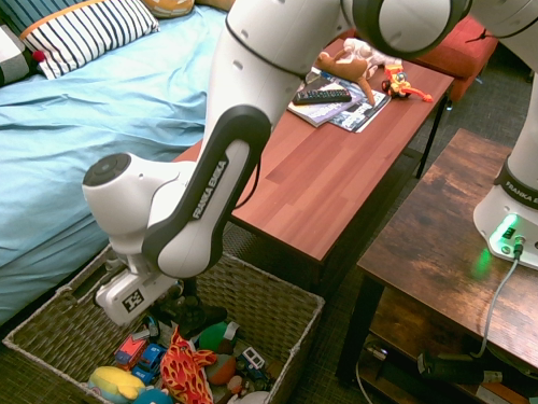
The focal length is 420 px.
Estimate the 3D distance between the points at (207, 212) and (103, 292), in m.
0.254
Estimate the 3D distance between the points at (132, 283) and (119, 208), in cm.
14.9
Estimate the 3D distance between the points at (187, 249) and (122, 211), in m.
0.121
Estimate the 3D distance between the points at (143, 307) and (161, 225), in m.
0.237
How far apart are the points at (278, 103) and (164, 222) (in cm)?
20.5
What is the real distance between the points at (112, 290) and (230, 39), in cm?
41.7
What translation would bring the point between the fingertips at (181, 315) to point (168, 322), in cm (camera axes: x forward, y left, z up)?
-3.9, 1.0, -0.4
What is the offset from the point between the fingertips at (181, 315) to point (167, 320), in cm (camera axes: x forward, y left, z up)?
-4.3, 1.1, 0.2
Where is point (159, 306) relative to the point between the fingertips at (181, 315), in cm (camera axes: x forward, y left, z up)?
-7.2, 1.3, 3.3
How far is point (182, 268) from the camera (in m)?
0.542
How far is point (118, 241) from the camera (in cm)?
61.2
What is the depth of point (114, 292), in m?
0.638
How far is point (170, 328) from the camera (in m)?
0.775
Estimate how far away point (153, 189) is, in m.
0.590
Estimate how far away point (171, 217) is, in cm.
52.6
